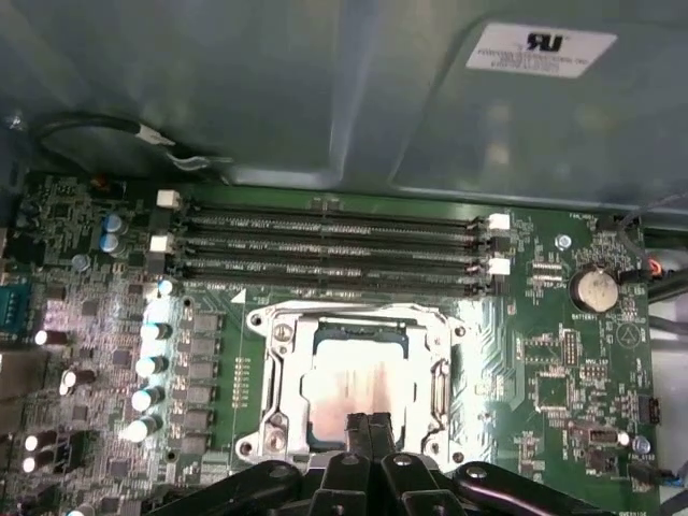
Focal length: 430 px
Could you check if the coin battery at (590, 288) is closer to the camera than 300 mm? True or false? true
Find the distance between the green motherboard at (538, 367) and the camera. around 203 mm
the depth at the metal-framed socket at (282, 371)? around 190 mm
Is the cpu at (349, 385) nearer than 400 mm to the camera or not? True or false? true
